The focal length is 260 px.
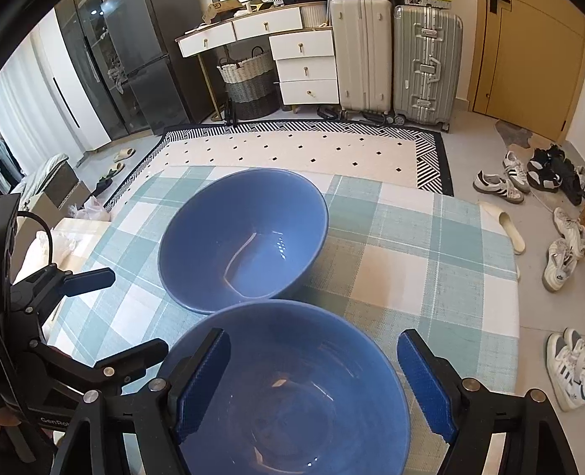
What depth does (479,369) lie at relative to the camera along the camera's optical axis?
187 millimetres

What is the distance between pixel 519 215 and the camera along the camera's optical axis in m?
0.822

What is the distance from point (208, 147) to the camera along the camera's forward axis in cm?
158.4

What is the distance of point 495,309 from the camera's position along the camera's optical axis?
221mm

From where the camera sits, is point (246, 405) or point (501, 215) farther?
point (501, 215)

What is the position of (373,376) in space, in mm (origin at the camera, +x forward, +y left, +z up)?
(150, -55, -94)

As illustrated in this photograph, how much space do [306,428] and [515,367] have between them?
0.776ft

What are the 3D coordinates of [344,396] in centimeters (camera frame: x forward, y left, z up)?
(17.3, -3.9, -12.6)

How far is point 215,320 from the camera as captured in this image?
174 mm

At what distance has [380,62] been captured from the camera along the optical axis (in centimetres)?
111.2

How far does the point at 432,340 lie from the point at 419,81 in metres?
1.431

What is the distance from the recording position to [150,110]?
181.9 centimetres

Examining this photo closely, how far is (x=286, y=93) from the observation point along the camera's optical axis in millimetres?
1516

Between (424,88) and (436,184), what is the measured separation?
622mm

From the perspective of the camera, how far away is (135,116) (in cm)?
204.3

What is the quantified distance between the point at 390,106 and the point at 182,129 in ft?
5.306

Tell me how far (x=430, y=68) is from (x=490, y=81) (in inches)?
31.43

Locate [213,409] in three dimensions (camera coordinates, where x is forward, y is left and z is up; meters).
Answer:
(0.171, 0.070, -0.140)

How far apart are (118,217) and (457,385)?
0.606m

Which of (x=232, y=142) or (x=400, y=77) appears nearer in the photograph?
(x=400, y=77)

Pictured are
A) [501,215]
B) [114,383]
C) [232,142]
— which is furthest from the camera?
[232,142]

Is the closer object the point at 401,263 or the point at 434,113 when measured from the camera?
the point at 401,263

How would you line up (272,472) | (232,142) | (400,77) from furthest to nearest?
1. (232,142)
2. (400,77)
3. (272,472)
